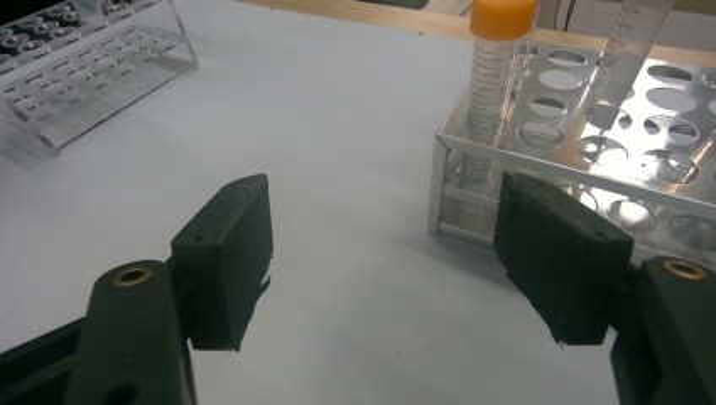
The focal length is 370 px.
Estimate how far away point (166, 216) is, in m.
0.240
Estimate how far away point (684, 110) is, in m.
0.157
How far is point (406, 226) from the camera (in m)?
0.220
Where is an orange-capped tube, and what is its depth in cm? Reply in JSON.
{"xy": [504, 17], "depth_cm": 11.9}
